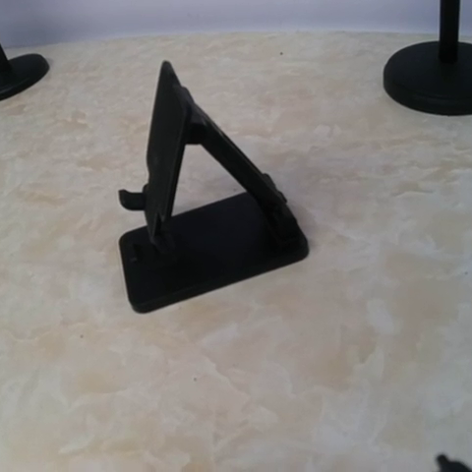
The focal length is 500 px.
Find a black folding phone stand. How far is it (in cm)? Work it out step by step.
Location: (194, 253)
Edges: (157, 90), (223, 285)
Span in pixels = √((223 − 157)² + (285 − 90)²) = 206 px
Physical span ≈ 12.0 cm
Distance from the camera = focal length × physical span ÷ span in pixels = 500 × 12.0 ÷ 206 = 29.1 cm
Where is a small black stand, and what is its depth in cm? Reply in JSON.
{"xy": [446, 78], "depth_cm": 38.3}
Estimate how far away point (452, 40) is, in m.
0.38
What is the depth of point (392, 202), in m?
0.32
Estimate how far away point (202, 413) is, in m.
0.24
